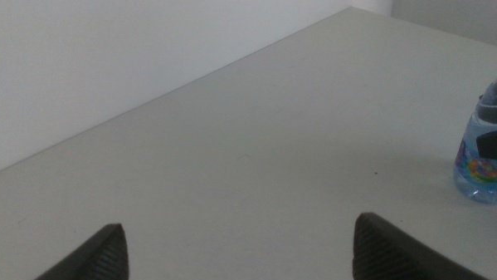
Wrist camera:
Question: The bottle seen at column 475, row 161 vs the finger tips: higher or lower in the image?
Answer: Higher

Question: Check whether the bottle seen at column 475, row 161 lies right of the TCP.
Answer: Yes

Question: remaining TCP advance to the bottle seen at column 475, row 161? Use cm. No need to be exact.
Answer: 22 centimeters

